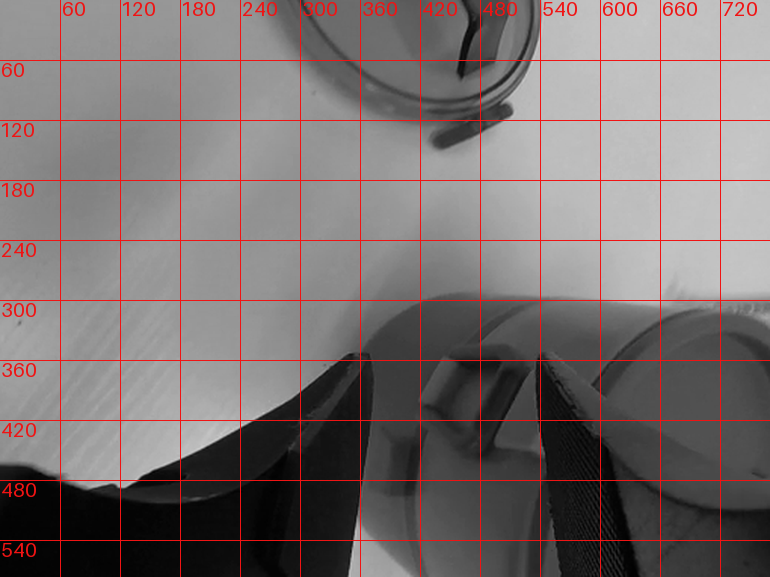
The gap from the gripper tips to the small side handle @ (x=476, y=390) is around 47mm.
